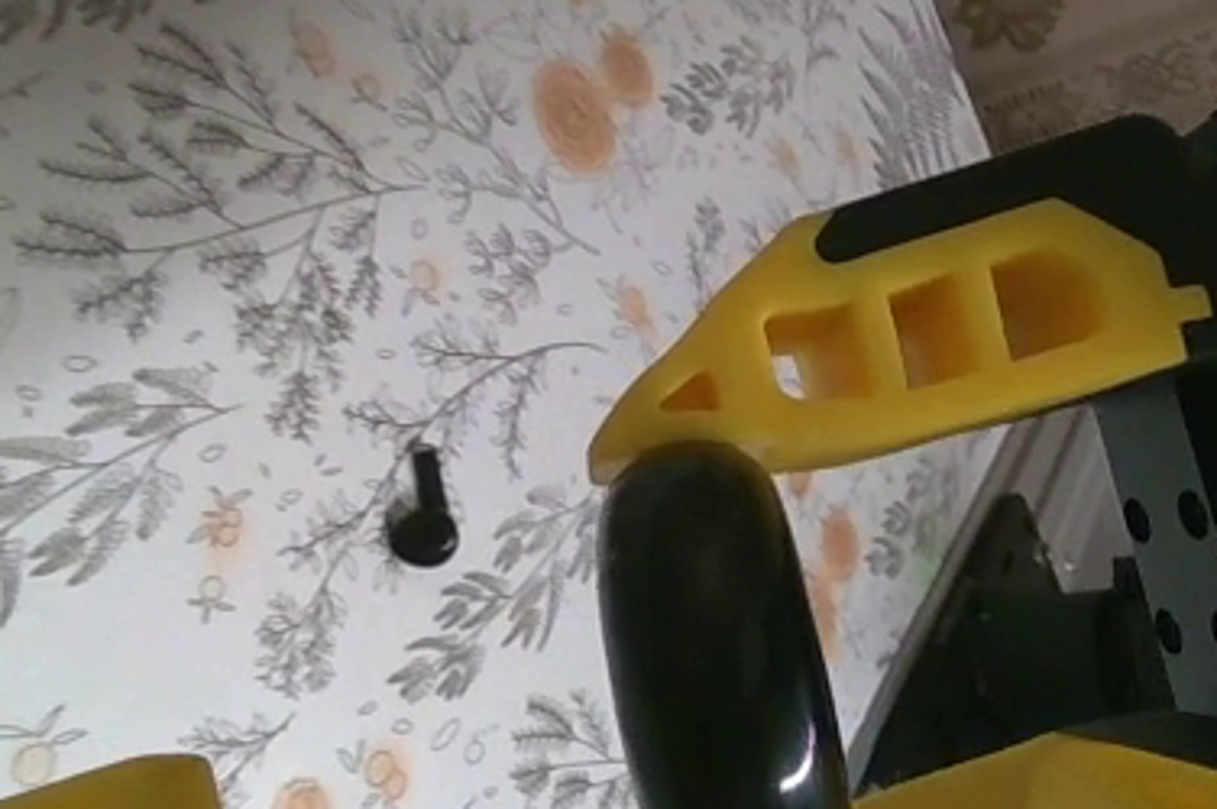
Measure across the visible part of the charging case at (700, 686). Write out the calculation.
Actual size ~ 2.0 cm
Endpoints: (616, 708), (820, 657)
Size in pixels = sqrt((820 - 616)**2 + (708 - 657)**2) = 210 px
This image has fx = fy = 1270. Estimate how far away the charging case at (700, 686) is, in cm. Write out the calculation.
Depth = focal length * actual size / size in pixels = 1270 * 2.0 / 210 = 12.1 cm
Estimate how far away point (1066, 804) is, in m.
0.09
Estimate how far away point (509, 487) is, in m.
0.36
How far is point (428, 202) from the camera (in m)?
0.36
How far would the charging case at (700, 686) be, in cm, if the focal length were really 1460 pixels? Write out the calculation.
Depth = focal length * actual size / size in pixels = 1460 * 2.0 / 210 = 13.9 cm
